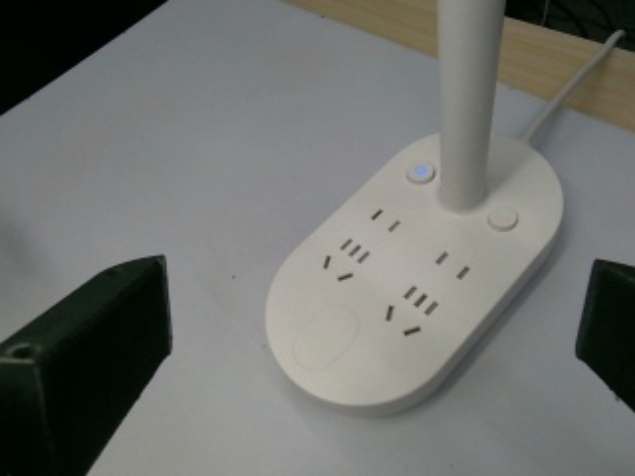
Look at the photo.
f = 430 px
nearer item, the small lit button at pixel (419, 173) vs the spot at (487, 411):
The spot at (487, 411).
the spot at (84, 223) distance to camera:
34 cm.
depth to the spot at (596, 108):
30 cm.
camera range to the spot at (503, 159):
23 cm.
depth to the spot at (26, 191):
38 cm.
